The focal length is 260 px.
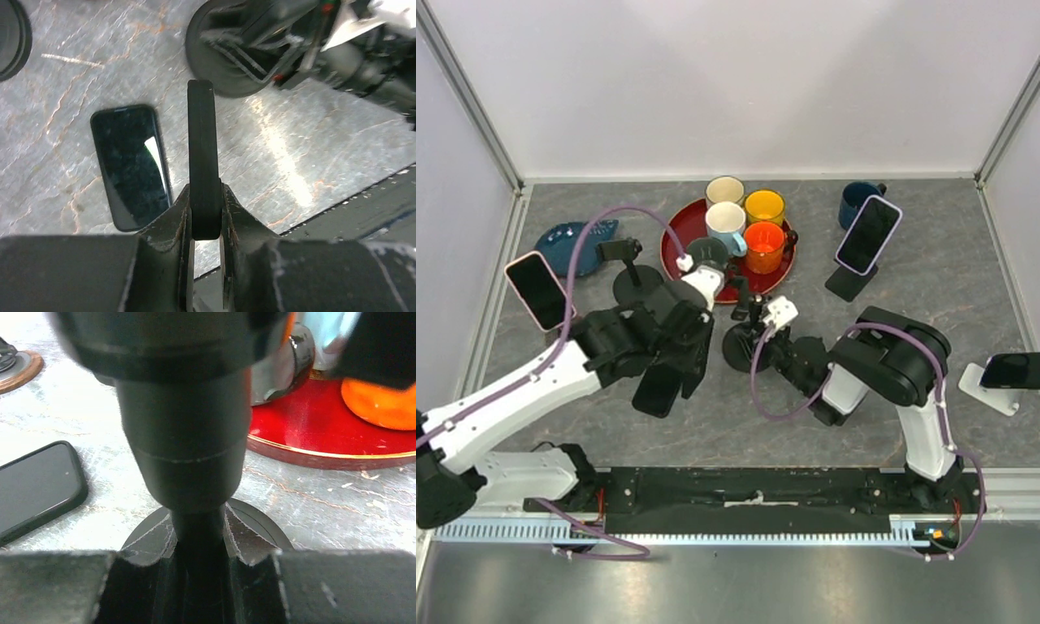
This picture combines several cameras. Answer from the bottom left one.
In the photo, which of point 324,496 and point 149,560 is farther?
point 324,496

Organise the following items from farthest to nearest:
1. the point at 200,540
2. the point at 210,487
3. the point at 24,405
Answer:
the point at 24,405 > the point at 200,540 > the point at 210,487

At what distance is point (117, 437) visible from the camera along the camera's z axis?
24.3 cm

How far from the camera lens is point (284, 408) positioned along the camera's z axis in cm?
23.1

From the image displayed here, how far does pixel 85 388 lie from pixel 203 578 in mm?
279

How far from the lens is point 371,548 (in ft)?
0.517

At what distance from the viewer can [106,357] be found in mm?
39

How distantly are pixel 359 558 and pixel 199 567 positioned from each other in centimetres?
7.4

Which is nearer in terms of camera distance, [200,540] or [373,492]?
[200,540]

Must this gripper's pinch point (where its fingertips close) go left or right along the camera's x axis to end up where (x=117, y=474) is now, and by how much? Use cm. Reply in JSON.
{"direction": "left", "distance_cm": 7.4}

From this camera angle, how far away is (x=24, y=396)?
0.306m

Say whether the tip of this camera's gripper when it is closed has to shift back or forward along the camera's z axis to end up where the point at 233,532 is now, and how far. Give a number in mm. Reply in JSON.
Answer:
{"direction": "back", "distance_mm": 54}

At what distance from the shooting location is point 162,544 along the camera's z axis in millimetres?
83

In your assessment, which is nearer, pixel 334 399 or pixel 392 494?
pixel 392 494

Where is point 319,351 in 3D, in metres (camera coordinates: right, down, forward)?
(0.102, -0.107, 0.230)

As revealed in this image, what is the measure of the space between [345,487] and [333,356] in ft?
0.401

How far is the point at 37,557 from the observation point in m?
0.034

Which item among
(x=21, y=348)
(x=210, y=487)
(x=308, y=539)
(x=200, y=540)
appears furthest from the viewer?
(x=21, y=348)

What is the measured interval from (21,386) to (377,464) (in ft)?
1.298

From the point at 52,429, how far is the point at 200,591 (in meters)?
0.239

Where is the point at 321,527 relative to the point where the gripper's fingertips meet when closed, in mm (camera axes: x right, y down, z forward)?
(79, 19, 20)

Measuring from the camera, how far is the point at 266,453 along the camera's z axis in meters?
0.199

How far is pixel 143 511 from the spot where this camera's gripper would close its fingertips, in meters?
0.064

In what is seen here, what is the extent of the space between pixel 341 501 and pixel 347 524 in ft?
0.058

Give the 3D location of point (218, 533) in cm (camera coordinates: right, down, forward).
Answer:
(0.4, 2.3, 9.0)

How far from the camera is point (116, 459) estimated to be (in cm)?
22.7

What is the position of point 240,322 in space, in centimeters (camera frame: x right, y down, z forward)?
(0.5, -2.1, 3.7)
